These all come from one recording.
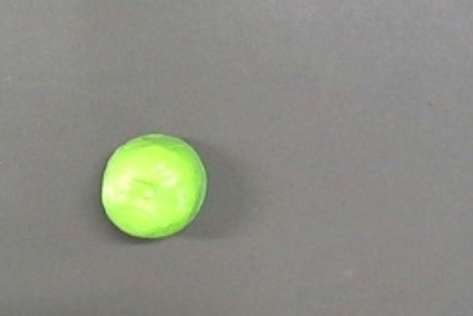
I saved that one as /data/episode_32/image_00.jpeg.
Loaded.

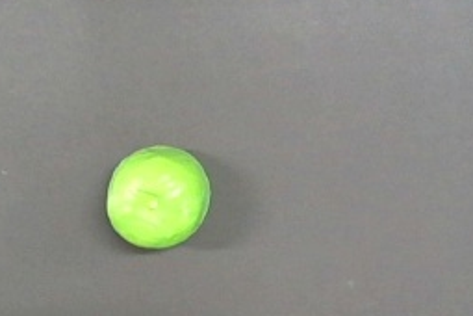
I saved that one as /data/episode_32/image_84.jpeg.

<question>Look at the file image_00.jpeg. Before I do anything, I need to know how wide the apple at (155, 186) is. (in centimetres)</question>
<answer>approx. 7.5 centimeters</answer>
